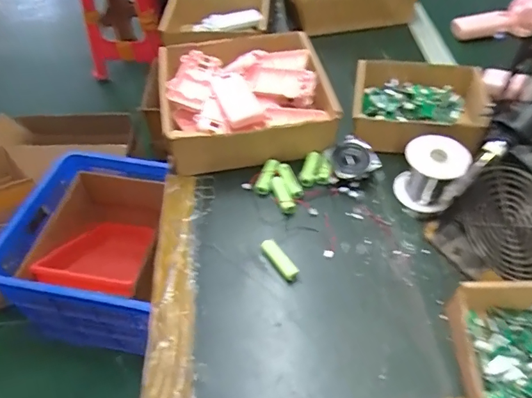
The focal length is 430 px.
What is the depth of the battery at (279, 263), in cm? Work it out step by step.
Endpoints: (263, 241), (295, 279)
True size ≈ 5.4 cm
Apparent size = √((295 − 263)² + (279 − 241)²) = 50 px
Distance = focal length × true size ÷ apparent size = 430 × 5.4 ÷ 50 = 46.4 cm
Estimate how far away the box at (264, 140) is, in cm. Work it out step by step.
Endpoints: (160, 123), (338, 101)
True size ≈ 24.9 cm
Apparent size = √((338 − 160)² + (123 − 101)²) = 179 px
Distance = focal length × true size ÷ apparent size = 430 × 24.9 ÷ 179 = 59.8 cm
